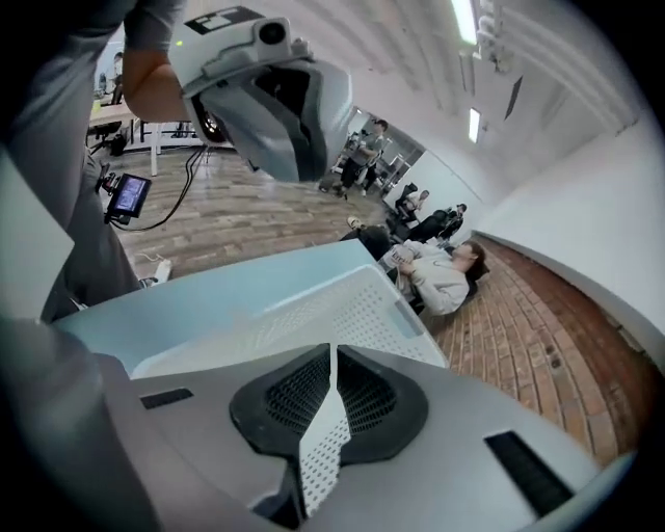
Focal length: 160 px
From where this photo was taken, how far away is point (x=402, y=153) (meters)?

3.50

From where this photo was taken, how far away is the white basket located at (x=353, y=302) (meters)?

0.35

From where this photo was taken, how far away is point (x=290, y=372) (meters)?

0.07

From where this photo was taken, how far away is point (x=349, y=221) (meters)?

1.49

From where this photo was taken, how far away is point (x=246, y=190) (meters)?

1.77

From where this photo was taken, how far away is point (x=242, y=218) (meters)?

1.48

please estimate depth for point (x=212, y=257)
Give it in meters.

1.10

Tell me the distance between point (x=402, y=153) and point (x=255, y=291). Give it in meters.

4.90

